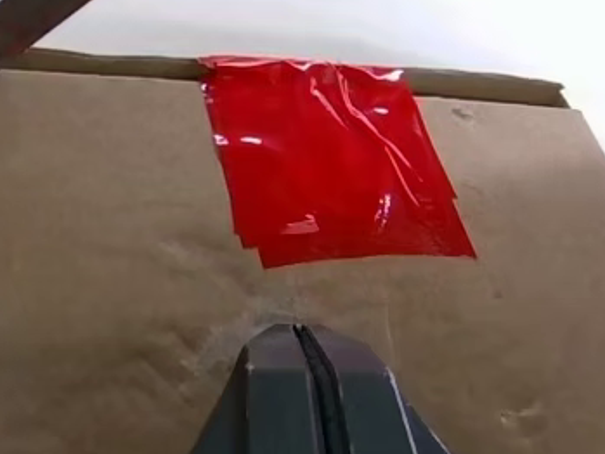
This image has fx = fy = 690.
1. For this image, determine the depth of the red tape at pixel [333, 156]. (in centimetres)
13 centimetres
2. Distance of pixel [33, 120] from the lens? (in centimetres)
11 centimetres
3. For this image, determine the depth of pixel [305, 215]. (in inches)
5 inches
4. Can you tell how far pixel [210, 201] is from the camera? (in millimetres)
115 millimetres
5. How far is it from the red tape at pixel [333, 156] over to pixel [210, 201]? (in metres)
0.03 metres
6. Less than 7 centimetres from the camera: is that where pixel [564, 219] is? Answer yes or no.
no
